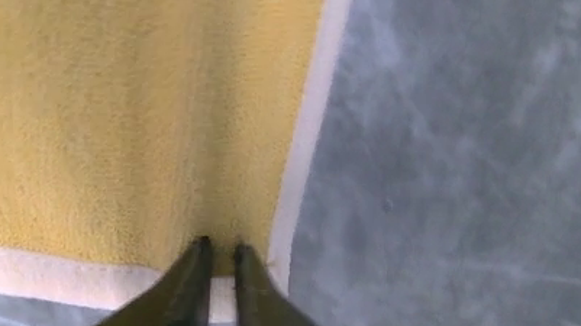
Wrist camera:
> The gripper must shift which way to line up with the yellow terry towel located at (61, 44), left or right? Reply in plain English.
From the hand's current position, the yellow terry towel is to the left.
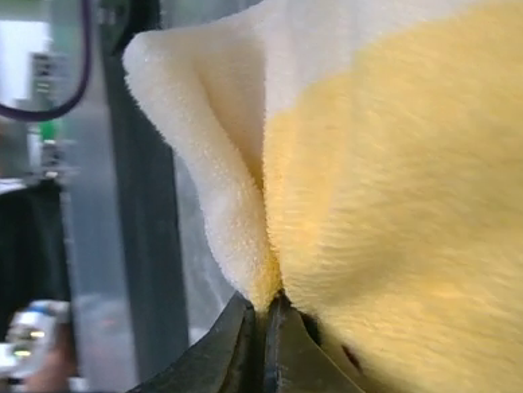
> The gripper must shift which way to line up with the yellow terry towel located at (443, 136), left or right? Reply in plain English.
From the hand's current position, the yellow terry towel is to the right.
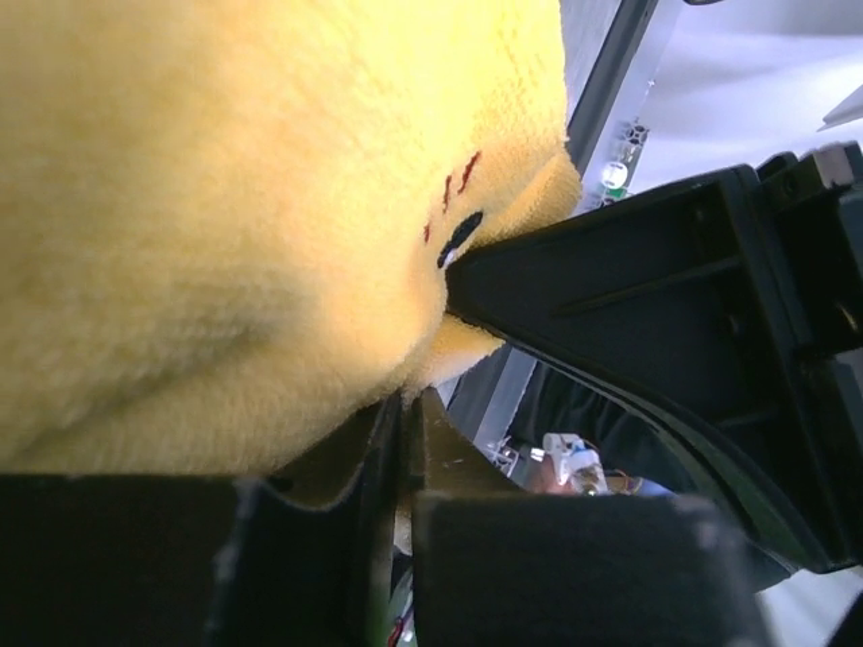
> The gripper must shift which way to line up with the yellow cloth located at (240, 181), left or right? Reply in plain English.
From the hand's current position, the yellow cloth is to the left.
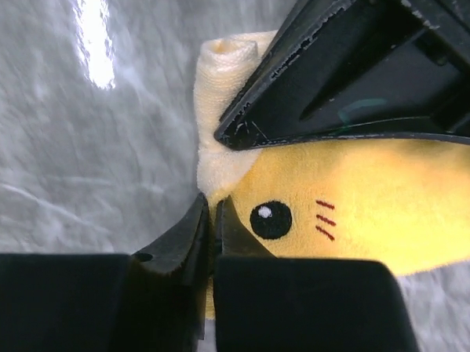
> The gripper must shift which way to line up with the yellow terry towel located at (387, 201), left or right? Reply in plain English.
From the hand's current position, the yellow terry towel is to the right.
